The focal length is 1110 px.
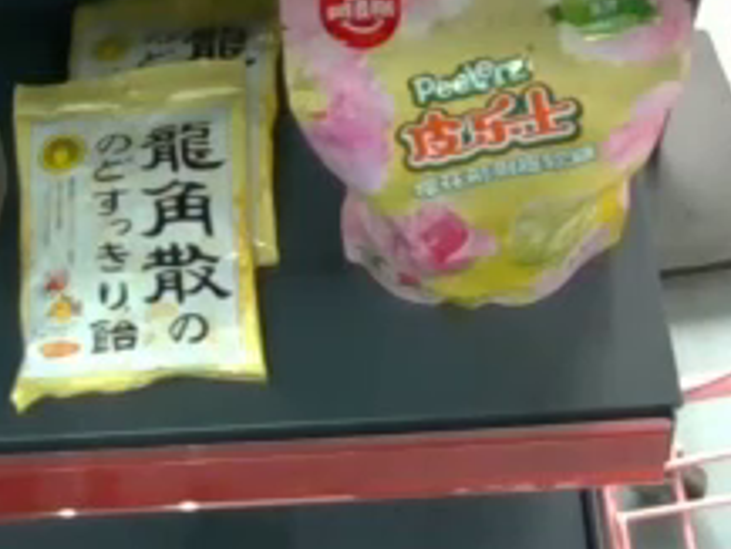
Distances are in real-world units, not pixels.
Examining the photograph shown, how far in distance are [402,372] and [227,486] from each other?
4.30 inches

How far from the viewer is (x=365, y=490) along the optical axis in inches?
23.06

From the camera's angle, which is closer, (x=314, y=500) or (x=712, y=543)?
(x=314, y=500)

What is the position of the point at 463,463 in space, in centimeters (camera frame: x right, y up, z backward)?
(4.8, -9.5, -57.5)

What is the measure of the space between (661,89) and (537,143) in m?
0.058

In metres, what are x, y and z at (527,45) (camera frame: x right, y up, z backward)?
(0.067, 0.096, -0.462)

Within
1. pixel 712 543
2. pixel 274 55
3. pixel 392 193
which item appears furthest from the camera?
pixel 712 543

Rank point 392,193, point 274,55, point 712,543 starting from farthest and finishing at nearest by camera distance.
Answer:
1. point 712,543
2. point 274,55
3. point 392,193

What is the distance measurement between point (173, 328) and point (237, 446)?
68 mm

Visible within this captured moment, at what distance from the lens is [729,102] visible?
1190 mm

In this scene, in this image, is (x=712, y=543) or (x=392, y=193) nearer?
(x=392, y=193)

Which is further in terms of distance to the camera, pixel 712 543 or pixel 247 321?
pixel 712 543

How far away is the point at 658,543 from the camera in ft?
3.176

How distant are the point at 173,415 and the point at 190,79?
0.193 meters

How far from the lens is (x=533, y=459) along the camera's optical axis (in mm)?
573

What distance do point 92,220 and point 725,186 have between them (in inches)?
30.33

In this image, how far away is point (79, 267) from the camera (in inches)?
22.87

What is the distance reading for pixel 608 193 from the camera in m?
0.540

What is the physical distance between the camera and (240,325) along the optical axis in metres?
0.574

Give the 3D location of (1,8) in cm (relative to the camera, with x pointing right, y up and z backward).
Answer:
(-23.2, 16.9, -68.7)

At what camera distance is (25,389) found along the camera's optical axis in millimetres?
567

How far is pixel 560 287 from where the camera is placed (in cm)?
59.2

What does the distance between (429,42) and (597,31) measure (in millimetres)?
70
